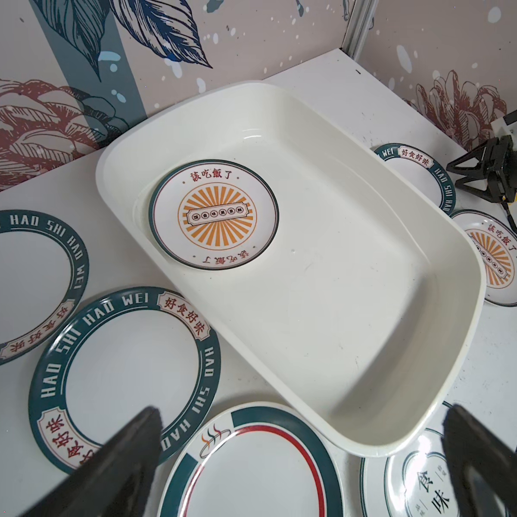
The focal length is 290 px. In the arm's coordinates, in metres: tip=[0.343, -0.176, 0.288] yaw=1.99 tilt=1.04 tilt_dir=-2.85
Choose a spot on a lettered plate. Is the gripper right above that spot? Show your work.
Lettered plate: at (253, 467)
Spot straight below the gripper: (250, 436)
Error right in the image ≈ 0.005 m
Error up in the image ≈ -0.026 m
Image right, in the arm's axes = (cos(yaw), sin(yaw)) = (cos(1.99), sin(1.99)) = (-0.407, 0.913)
Image up, in the arm's axes = (-sin(yaw), cos(yaw)) = (-0.913, -0.407)
Move = error right × image right + error up × image up = 0.005 × (-0.407, 0.913) + (-0.026) × (-0.913, -0.407) = (0.022, 0.015) m
Target = tip + move = (0.343, -0.176) + (0.022, 0.015) = (0.365, -0.161) m
Length of the move = √(0.022² + 0.015²) = 0.027 m
Lined up (within 0.02 m)? 0.027 ≥ 0.02, so no
